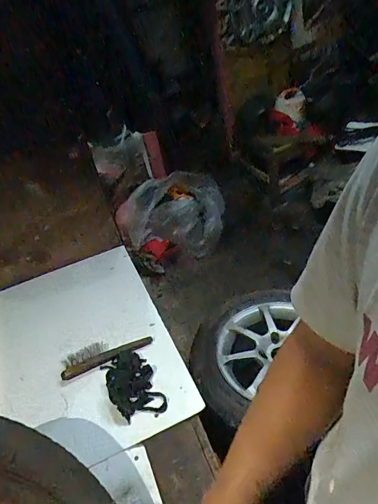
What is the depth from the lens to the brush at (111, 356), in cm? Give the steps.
Opposite edges: (61, 376), (151, 336)
Physical span across the line of sight ≈ 22.7 cm
Span in pixels = √((151 - 61)² + (376 - 336)²) = 98 px
Focal length ≈ 380 px
Depth = focal length · physical span / span in pixels = 380 · 22.7 / 98 = 88.0 cm
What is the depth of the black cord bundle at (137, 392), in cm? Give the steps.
Opposite edges: (126, 350), (157, 416)
Physical span across the line of sight ≈ 15.2 cm
Span in pixels = √((157 - 126)² + (416 - 350)²) = 73 px
Depth = focal length · physical span / span in pixels = 380 · 15.2 / 73 = 79.1 cm
